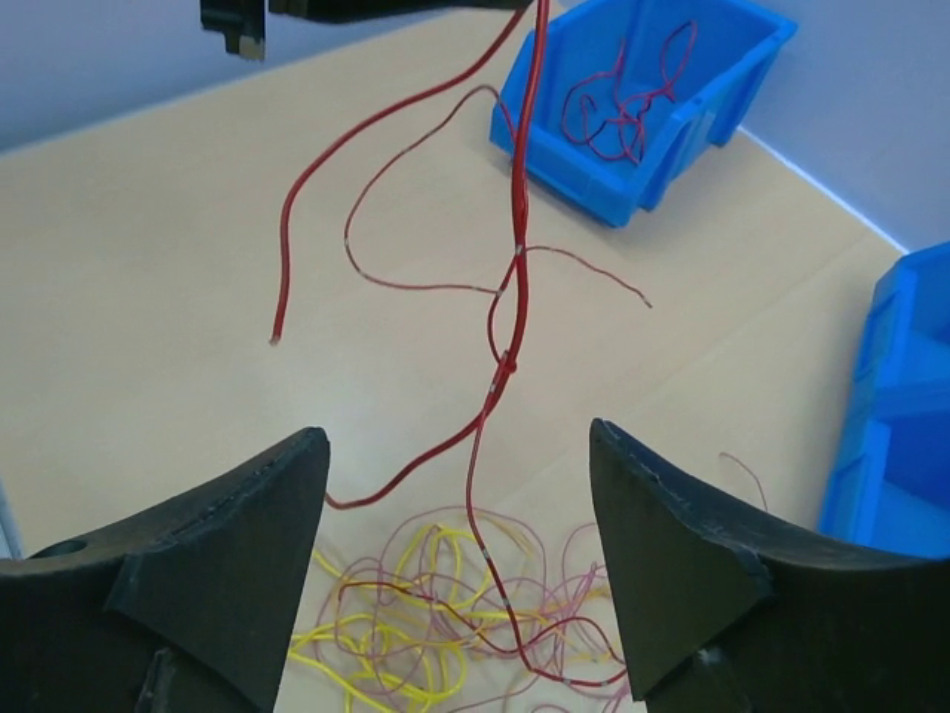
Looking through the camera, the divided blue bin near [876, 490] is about 34.7 cm away.
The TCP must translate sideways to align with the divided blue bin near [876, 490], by 24.4 cm right.
